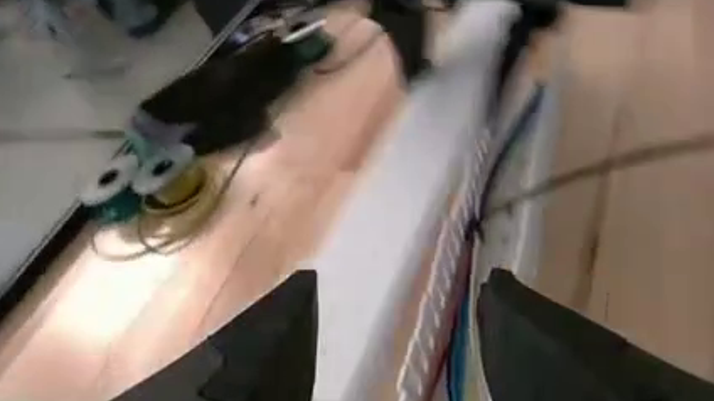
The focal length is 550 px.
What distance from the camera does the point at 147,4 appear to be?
3604 millimetres

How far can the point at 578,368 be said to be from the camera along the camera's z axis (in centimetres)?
6.8

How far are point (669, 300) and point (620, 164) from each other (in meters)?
0.114

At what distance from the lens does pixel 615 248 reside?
0.341 metres

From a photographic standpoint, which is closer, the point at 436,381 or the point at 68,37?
the point at 436,381

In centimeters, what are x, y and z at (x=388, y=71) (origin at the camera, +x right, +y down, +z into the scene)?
(3.3, -13.7, 58.1)

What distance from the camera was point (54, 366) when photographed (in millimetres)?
440

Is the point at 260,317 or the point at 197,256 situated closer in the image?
the point at 260,317

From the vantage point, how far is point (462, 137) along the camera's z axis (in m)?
0.295

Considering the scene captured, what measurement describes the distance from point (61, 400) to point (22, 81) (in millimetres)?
3964

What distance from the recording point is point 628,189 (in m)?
0.368

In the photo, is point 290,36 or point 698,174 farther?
point 290,36

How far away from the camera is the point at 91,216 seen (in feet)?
1.907

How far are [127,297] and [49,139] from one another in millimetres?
3039

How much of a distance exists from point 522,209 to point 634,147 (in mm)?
92

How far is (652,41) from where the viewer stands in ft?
1.531

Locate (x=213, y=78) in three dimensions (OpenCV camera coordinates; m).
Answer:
(-0.164, -0.139, 0.617)
